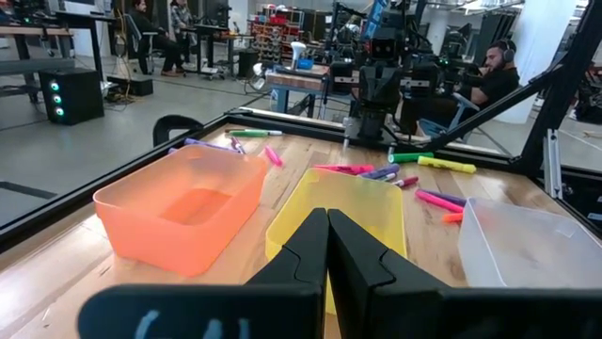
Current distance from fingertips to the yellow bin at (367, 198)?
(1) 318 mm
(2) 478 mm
(1)
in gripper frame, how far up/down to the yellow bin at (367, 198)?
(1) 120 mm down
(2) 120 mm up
(1)
